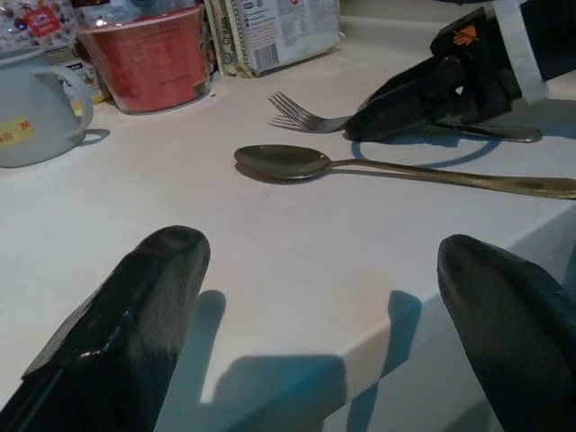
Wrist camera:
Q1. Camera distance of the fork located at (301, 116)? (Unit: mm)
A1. Its depth is about 305 mm.

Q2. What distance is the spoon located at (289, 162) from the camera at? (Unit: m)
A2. Somewhere near 0.232 m.

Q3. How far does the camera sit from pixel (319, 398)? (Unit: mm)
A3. The depth is 130 mm.

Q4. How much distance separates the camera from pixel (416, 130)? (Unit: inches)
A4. Pixel (416, 130) sits about 10.3 in away.

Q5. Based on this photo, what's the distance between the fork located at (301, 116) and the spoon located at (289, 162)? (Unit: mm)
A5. Best guess: 89 mm.

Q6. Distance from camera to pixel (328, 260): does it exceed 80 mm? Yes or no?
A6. Yes

